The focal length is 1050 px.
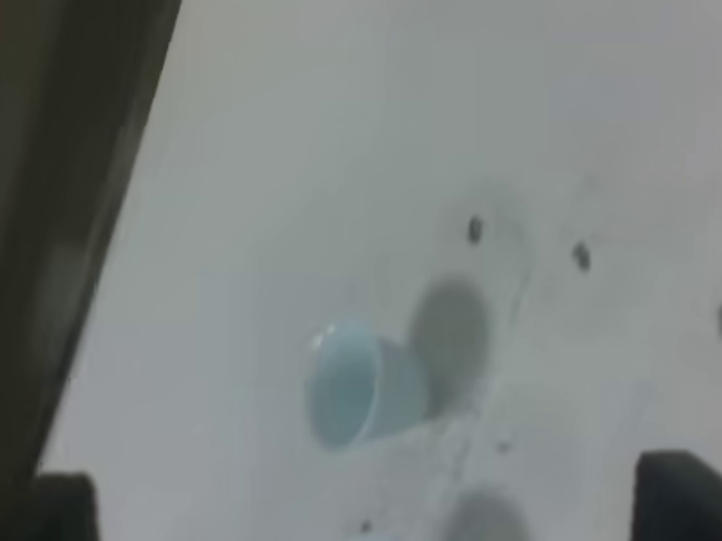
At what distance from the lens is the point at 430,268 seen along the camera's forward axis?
47.1 centimetres

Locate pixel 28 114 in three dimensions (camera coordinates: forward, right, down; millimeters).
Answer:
(2004, -638, -299)

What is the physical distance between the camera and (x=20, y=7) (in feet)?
6.443

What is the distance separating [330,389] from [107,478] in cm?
33.7

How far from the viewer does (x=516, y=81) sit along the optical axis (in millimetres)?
448

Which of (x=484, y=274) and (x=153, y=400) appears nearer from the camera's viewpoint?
(x=484, y=274)

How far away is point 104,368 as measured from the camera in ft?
2.541

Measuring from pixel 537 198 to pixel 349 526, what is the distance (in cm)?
17.3

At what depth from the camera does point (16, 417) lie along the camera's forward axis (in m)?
2.074

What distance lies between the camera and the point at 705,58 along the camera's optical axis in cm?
36.5

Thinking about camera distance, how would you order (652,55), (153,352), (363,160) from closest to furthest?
(652,55) < (363,160) < (153,352)

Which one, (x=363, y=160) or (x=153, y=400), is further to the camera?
(x=153, y=400)

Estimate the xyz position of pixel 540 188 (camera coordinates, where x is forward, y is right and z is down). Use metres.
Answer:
(0.421, 0.071, -0.033)

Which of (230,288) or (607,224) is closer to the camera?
(607,224)

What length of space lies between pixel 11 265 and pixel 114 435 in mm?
1393

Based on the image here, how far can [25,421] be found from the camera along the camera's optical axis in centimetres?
209.0

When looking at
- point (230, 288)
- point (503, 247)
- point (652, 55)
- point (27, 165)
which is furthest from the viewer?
point (27, 165)

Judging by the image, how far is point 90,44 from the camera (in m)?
2.075

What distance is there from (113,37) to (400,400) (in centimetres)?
183.5

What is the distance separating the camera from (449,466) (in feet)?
1.416

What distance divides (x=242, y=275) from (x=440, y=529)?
0.791 feet

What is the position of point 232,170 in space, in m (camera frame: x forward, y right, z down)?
(0.666, -0.082, -0.063)

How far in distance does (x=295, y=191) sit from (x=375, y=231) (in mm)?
94
